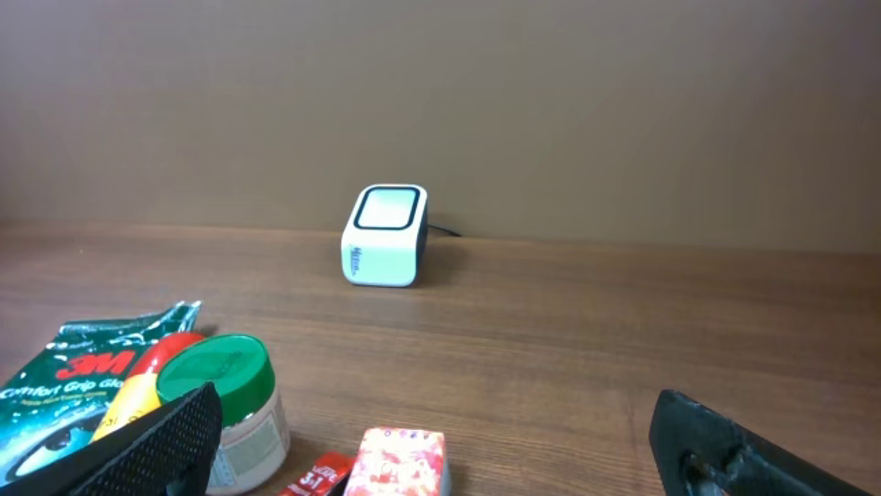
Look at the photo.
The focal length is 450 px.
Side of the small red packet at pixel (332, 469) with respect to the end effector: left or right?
Left.
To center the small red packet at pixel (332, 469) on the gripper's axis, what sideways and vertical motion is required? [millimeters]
68 millimeters to the left / 178 millimeters down.
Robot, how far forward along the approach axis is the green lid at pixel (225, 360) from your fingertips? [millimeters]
Approx. 152 millimeters.
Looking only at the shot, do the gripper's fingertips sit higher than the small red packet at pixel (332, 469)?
Yes.
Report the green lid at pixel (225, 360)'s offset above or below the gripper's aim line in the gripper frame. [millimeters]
111 millimeters down.
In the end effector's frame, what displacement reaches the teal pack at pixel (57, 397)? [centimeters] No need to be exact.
30 centimeters to the left / 19 centimeters down / 20 centimeters forward.
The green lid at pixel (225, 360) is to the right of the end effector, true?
No.
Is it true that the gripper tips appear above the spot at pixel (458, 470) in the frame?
Yes.
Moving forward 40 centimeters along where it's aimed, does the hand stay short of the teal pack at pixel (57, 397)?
No.
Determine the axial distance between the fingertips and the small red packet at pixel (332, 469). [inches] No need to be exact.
Approx. 5 inches.
